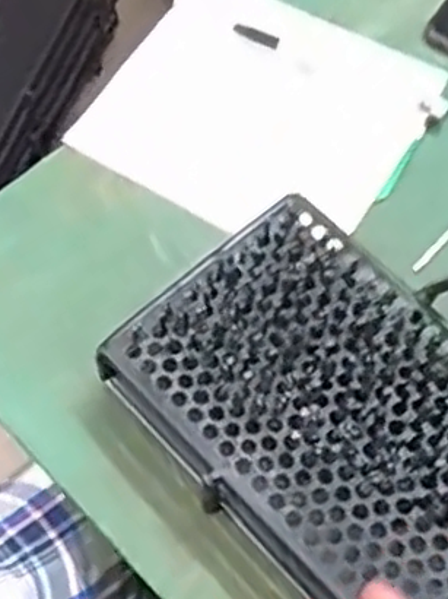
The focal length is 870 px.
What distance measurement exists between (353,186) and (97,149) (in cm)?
17.4

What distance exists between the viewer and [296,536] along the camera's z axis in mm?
400

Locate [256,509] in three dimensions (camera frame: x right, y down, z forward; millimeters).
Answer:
(15, 100, 406)

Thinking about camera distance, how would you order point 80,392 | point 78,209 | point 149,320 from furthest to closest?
point 78,209, point 80,392, point 149,320

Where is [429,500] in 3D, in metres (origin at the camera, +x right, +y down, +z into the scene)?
(0.097, 0.095, 0.405)

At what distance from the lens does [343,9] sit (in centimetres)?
64.1

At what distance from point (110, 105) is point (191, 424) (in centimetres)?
27.2

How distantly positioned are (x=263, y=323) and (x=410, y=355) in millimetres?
76

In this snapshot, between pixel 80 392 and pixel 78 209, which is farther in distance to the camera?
pixel 78 209

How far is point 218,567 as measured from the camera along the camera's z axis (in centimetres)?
45.2

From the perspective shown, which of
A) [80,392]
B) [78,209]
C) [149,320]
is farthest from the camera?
[78,209]

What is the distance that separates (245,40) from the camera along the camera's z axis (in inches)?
24.27

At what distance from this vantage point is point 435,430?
0.42m

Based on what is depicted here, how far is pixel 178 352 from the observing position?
441 mm

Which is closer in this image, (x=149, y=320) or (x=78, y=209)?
(x=149, y=320)

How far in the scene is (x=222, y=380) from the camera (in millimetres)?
435

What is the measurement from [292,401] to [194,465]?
58 mm

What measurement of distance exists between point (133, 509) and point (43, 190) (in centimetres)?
22.4

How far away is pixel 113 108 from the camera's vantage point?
60.3cm

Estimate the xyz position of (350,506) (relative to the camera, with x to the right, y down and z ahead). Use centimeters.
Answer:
(6.0, 9.8, 40.6)

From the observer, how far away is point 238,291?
0.46m

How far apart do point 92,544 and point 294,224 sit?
0.765ft
